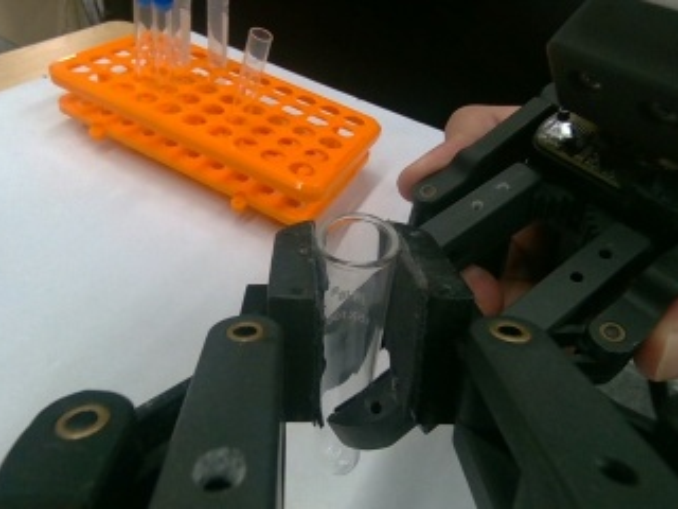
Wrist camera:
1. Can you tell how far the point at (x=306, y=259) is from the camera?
9.3 centimetres from the camera.
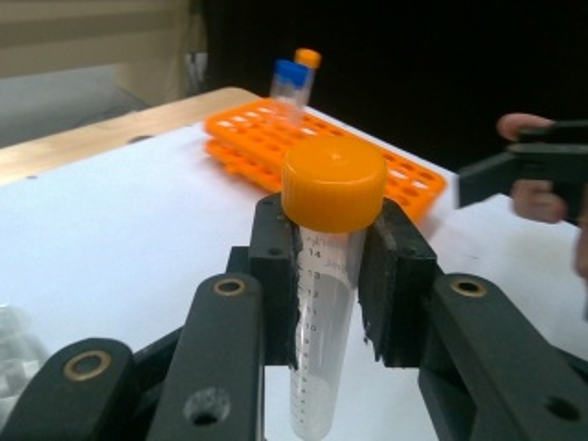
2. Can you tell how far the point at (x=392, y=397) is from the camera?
26.4 centimetres from the camera.
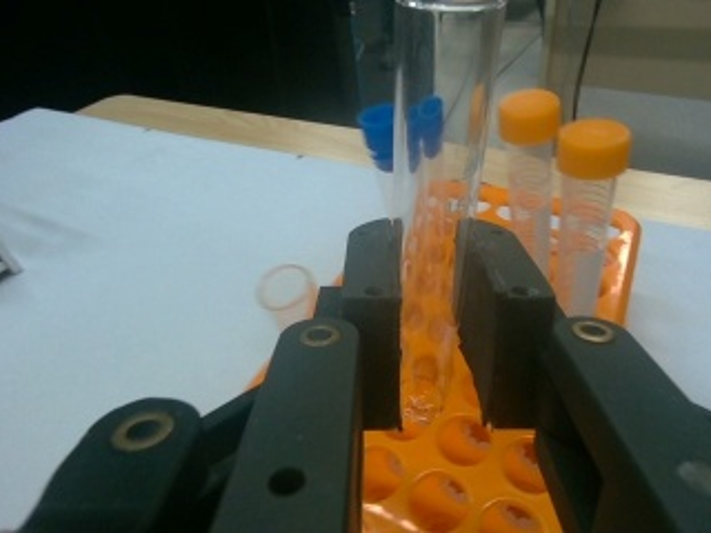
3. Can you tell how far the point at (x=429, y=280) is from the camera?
8.0 centimetres from the camera.
